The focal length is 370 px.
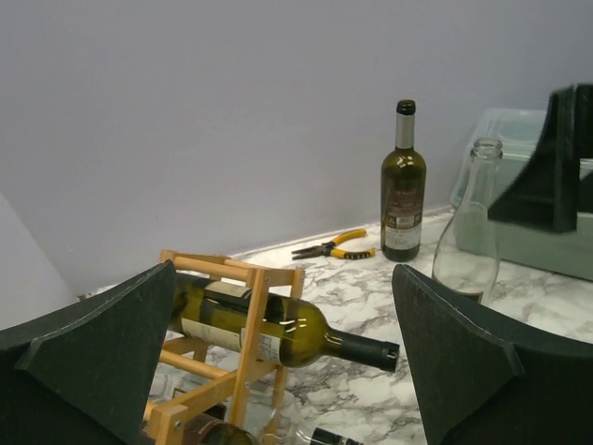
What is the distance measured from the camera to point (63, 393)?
7.9 cm

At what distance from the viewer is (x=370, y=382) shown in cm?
50.6

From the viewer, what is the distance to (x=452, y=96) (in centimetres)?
68.5

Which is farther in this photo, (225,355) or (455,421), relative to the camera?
(225,355)

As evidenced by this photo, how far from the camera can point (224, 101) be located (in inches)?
23.85

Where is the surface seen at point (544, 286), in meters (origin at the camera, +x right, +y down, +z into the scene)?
(0.413, 0.106, 0.599)

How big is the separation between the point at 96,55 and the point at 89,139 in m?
0.132

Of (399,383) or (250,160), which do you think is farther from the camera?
(250,160)

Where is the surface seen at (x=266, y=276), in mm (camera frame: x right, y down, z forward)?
(-30, 55, 370)

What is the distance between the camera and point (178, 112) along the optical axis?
60.0 centimetres

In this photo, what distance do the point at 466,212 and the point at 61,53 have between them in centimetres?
59.0

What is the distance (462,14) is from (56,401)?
2.390ft

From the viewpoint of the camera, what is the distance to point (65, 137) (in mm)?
583

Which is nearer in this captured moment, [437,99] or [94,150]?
[94,150]

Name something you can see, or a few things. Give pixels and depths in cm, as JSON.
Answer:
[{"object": "wine rack", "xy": [252, 325], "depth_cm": 35.7}]

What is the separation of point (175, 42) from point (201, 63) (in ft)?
0.149

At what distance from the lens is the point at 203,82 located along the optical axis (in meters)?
0.582

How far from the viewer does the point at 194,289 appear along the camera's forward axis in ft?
1.427
